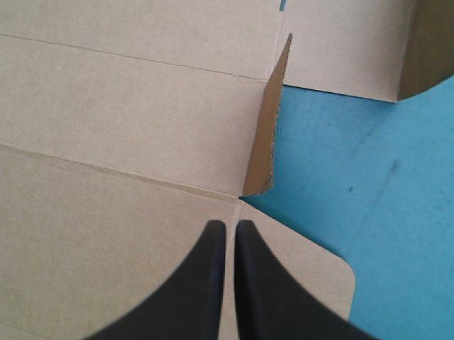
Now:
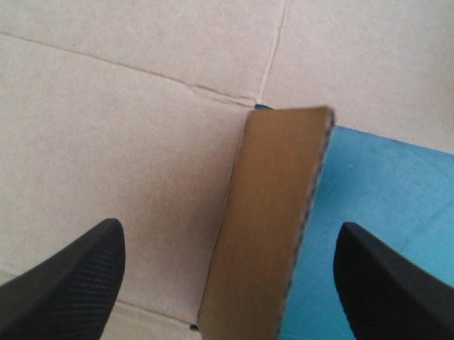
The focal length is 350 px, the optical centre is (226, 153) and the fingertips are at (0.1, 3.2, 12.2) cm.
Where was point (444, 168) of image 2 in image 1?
[368, 106]
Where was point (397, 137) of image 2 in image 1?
[342, 92]
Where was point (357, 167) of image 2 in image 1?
[324, 111]
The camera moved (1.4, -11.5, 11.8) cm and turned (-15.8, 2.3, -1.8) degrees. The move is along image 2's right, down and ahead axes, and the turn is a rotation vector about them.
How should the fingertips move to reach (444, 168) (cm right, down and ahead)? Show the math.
In image 1: (368, 106)
Lens distortion: small
Without the rotation = (368, 106) rotated by (15.8, -2.3, 1.8) degrees = (365, 8)
Shift in y = 8 - 168 = -160 px
Pixels from centre = 8 - 153 = -145 px
Depth = (focal length · move down - pixels from centre · move ahead) / shift = (350 · (-11.5) - (-145) · 11.8) / (-160) = (-4025 - (-1711)) / (-160) = -2314 / (-160) = 14.5 cm
Right of the camera = (x - centre x) · depth / focal length = (444 - 226) · 14.5 / 350 = 9.0 cm
Down from the camera = (y - centre y) · depth / focal length = (168 - 153) · 14.5 / 350 = 0.6 cm
From the fingertips = (right, down, depth) - fingertips = (9.0, 0.6, 14.5) - (0.1, 3.2, 12.2) = (8.9, -2.6, 2.3) cm
Is that point where the fingertips would close? no
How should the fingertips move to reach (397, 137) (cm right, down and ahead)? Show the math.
In image 1: (342, 92)
Lens distortion: small
Without the rotation = (342, 92) rotated by (15.8, -2.3, 1.8) degrees = (340, -10)
Shift in y = -10 - 137 = -147 px
Pixels from centre = -10 - 153 = -163 px
Depth = (focal length · move down - pixels from centre · move ahead) / shift = (350 · (-11.5) - (-163) · 11.8) / (-147) = (-4025 - (-1923.4)) / (-147) = -2101.6 / (-147) = 14.3 cm
Right of the camera = (x - centre x) · depth / focal length = (397 - 226) · 14.3 / 350 = 7.0 cm
Down from the camera = (y - centre y) · depth / focal length = (137 - 153) · 14.3 / 350 = -0.7 cm
From the fingertips = (right, down, depth) - fingertips = (7.0, -0.7, 14.3) - (0.1, 3.2, 12.2) = (6.9, -3.9, 2.1) cm
Is that point where the fingertips would close? no
